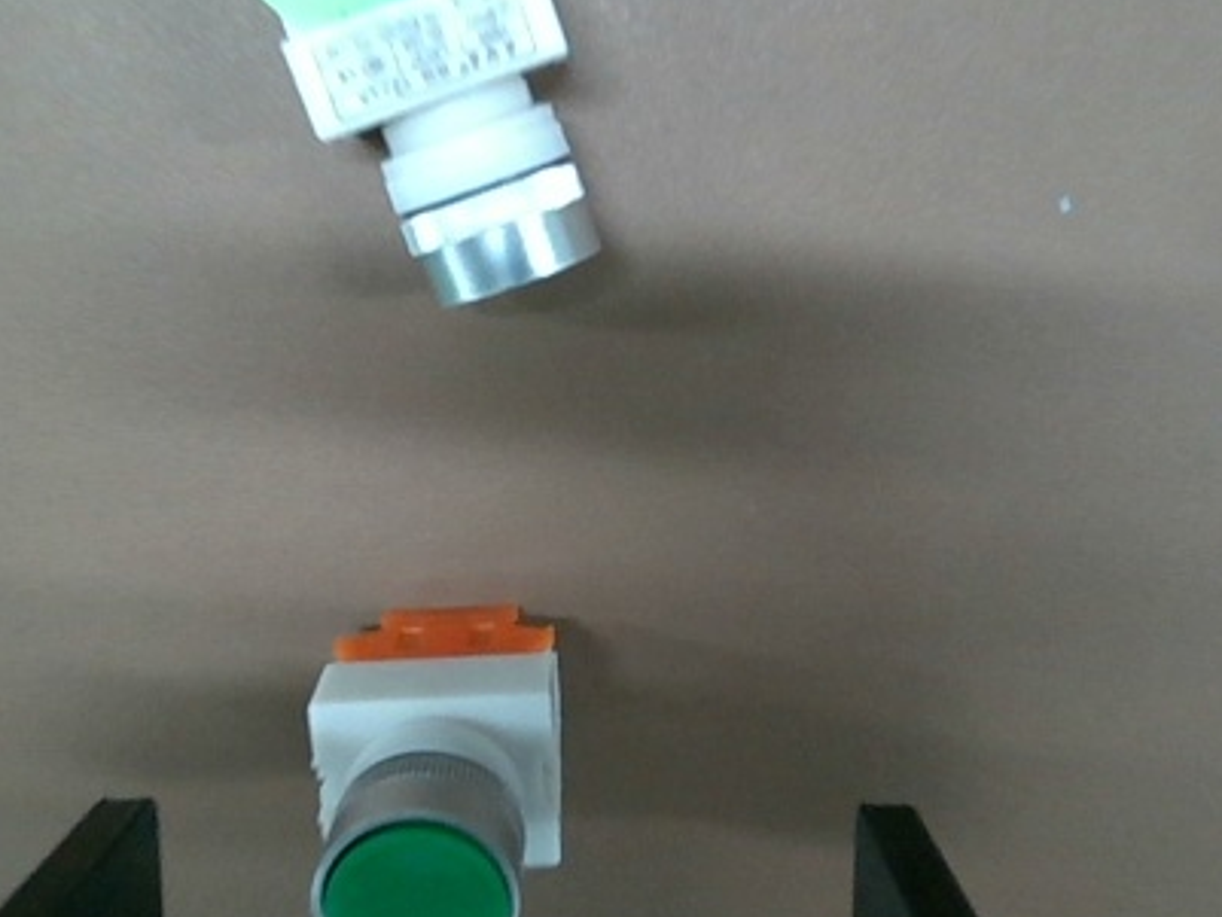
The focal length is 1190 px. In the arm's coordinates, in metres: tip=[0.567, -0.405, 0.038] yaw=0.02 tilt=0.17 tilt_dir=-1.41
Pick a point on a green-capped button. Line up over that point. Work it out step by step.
Green-capped button: pixel (425, 817)
Where the gripper would land: (511, 831)
Gap right in the image: about -0.011 m
Gap up in the image: about 0.007 m
Image right, in the arm's axes = (cos(yaw), sin(yaw)) = (cos(0.02), sin(0.02)) = (1.000, 0.020)
Image up, in the arm's axes = (-sin(yaw), cos(yaw)) = (-0.020, 1.000)
Move = gap right * image right + gap up * image up = -0.011 * (1.000, 0.020) + 0.007 * (-0.020, 1.000) = (-0.011, 0.007) m
Goal = tip + move = (0.567, -0.405) + (-0.011, 0.007) = (0.556, -0.398) m
Length of the move = sqrt((-0.011)^2 + 0.007^2) = 0.013 m
Already lined up (within 0.02 m)? 0.013 < 0.02, so yes
